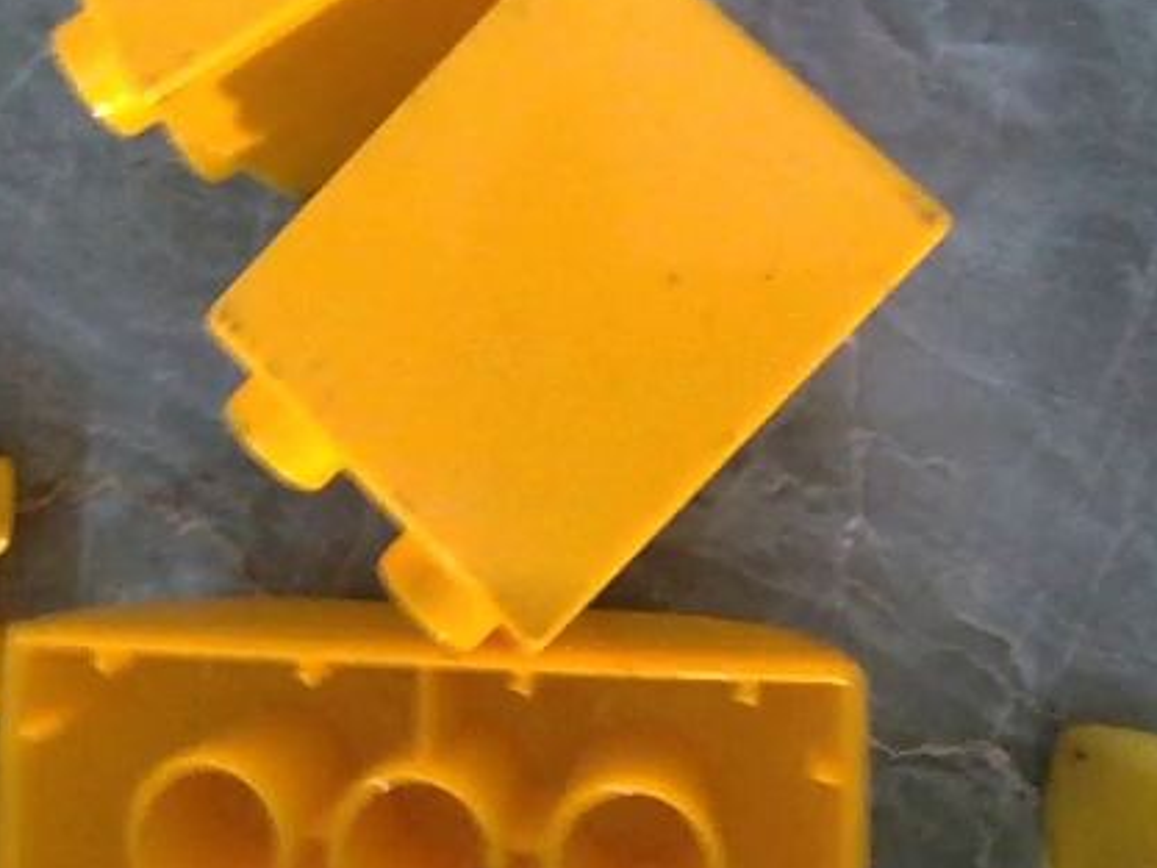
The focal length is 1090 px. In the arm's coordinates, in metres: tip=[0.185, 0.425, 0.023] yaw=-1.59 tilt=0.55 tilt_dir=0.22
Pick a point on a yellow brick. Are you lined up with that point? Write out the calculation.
Yellow brick: at (434, 825)
Where the gripper would land: (559, 778)
Offset right in the picture ≈ -0.009 m
Offset up in the picture ≈ 0.000 m
Picture right, in the arm's axes = (cos(yaw), sin(yaw)) = (cos(-1.59), sin(-1.59)) = (-0.019, -1.000)
Picture up, in the arm's axes = (-sin(yaw), cos(yaw)) = (1.000, -0.019)
Move = offset right × picture right + offset up × picture up = -0.009 × (-0.019, -1.000) + 0.000 × (1.000, -0.019) = (0.000, 0.009) m
Goal = tip + move = (0.185, 0.425) + (0.000, 0.009) = (0.185, 0.434) m
Distance to move = √(0.000² + 0.009²) = 0.009 m
Lined up (within 0.02 m)? 0.009 < 0.02, so yes
